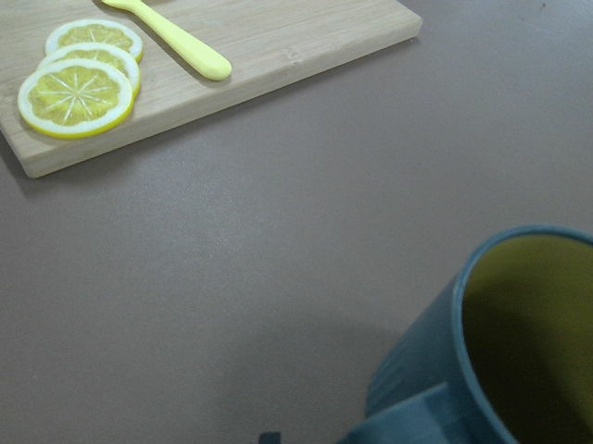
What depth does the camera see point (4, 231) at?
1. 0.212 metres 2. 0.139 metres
1
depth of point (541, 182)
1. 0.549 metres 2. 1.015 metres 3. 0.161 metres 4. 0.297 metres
4
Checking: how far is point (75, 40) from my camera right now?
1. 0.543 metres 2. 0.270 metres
2
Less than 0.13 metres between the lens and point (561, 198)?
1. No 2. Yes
1
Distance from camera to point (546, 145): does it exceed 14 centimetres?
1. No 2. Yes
2
